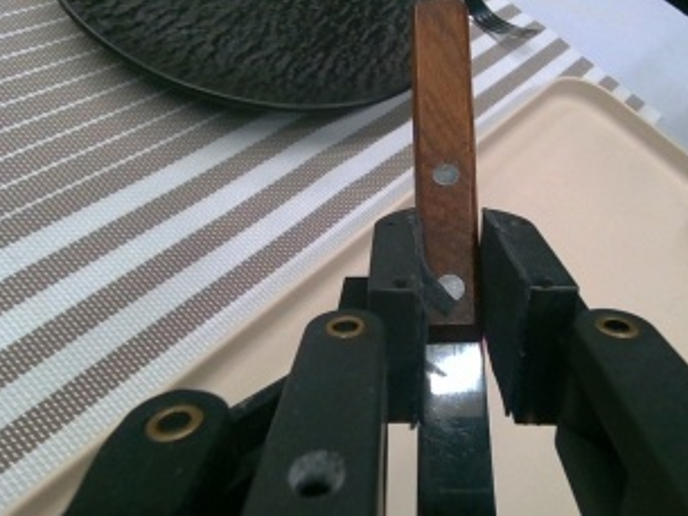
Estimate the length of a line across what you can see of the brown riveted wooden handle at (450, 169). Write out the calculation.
True size ≈ 1.2 cm
Endpoints: (417, 171), (475, 169)
Apparent size = sqrt((475 - 417)^2 + (171 - 169)^2) = 58 px
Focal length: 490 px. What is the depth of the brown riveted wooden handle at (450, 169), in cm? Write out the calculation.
Distance = focal length * true size / apparent size = 490 * 1.2 / 58 = 10.1 cm
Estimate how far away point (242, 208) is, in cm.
21.2
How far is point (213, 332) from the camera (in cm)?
18.1
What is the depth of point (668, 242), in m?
0.275
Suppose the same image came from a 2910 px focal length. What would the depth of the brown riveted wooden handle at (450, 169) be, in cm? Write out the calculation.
Distance = focal length * true size / apparent size = 2910 * 1.2 / 58 = 60.2 cm
